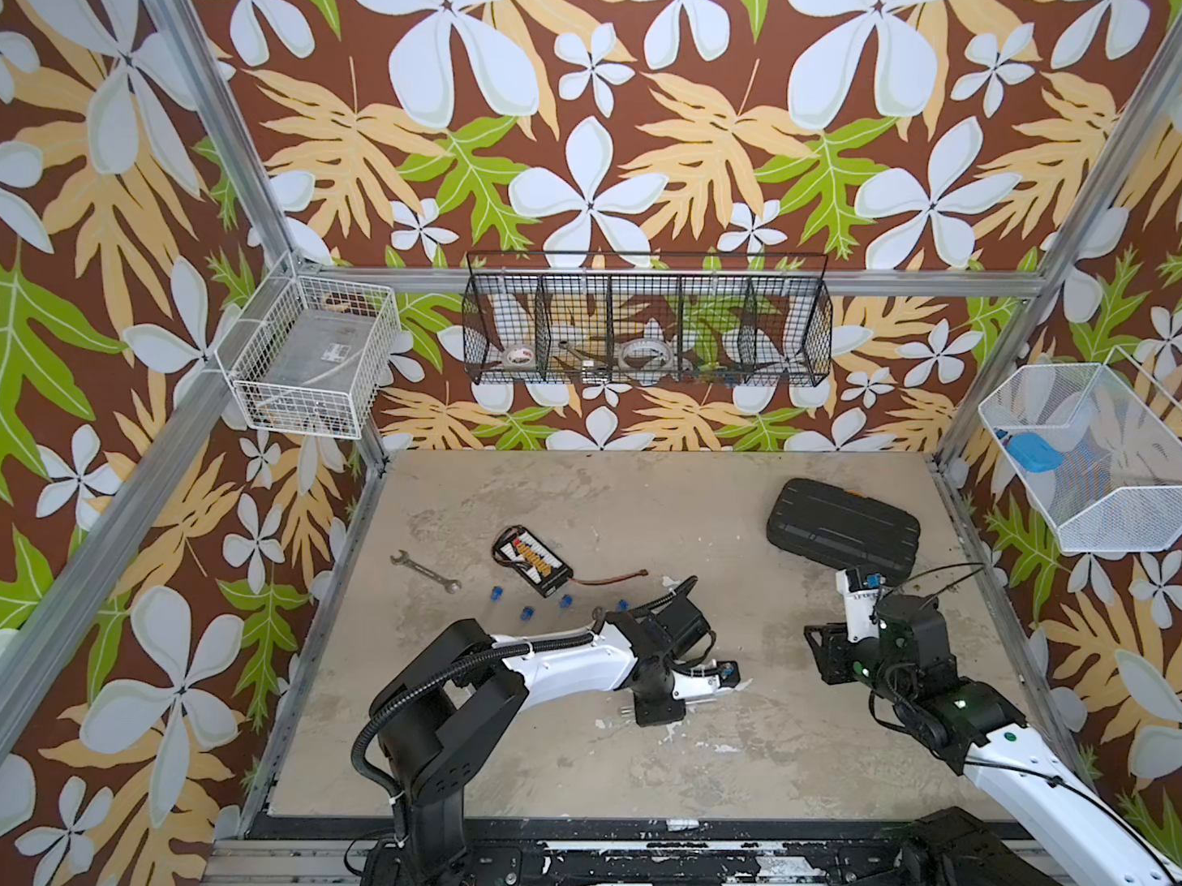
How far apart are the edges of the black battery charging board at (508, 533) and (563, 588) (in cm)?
14.6
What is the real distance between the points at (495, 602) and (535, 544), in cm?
12.6
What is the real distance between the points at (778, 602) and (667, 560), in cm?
20.6
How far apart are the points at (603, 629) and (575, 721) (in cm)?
31.0
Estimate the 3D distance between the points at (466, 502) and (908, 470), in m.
0.893
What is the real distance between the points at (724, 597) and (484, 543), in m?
0.445
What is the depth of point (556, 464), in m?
1.224
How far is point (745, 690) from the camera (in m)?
0.920
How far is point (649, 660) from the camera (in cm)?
65.1
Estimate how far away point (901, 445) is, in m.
1.263
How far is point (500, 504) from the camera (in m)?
1.154
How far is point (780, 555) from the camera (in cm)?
107.8
